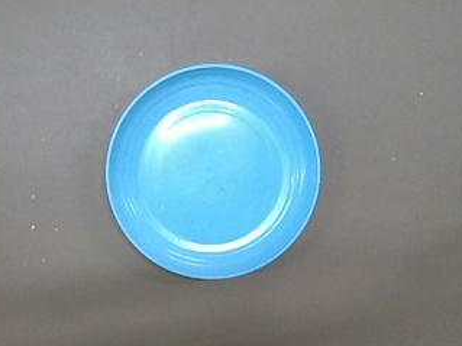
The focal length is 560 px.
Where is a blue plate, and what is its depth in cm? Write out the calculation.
Position in the image: (213, 165)
Edge pixels: (106, 172), (319, 172)
Size in the image = 319 - 106 = 213 px
True size ≈ 19.8 cm
Distance = focal length · true size / size in the image = 560 · 19.8 / 213 = 52.1 cm
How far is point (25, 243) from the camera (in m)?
0.550
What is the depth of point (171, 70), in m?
0.530
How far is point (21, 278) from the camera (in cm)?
55.4
